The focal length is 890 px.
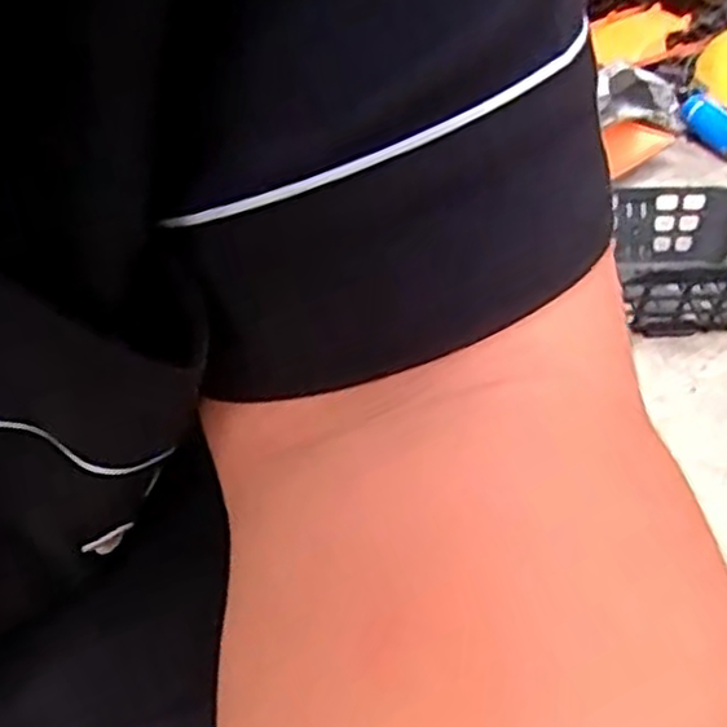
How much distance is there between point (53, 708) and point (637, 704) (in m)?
0.182

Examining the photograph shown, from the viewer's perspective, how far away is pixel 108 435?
193mm

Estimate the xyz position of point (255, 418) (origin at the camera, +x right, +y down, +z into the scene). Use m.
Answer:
(-0.022, 0.012, 0.186)

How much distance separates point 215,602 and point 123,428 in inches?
2.62

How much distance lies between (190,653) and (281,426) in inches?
3.64

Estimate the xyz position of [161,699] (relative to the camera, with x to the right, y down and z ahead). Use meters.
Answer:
(-0.055, 0.092, 0.244)

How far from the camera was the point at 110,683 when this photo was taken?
252mm

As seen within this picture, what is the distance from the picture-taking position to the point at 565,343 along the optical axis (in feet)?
0.583

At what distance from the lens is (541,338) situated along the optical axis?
0.575 ft

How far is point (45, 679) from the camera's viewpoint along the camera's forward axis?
0.262 m

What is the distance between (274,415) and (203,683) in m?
0.097

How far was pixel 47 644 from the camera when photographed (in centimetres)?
26.1

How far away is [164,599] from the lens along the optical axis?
242 millimetres

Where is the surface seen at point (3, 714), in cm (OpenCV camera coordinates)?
(-10.6, 10.4, 26.8)

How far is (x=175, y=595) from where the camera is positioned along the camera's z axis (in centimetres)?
24.0

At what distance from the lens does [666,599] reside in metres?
0.152

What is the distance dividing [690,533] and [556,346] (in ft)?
0.147
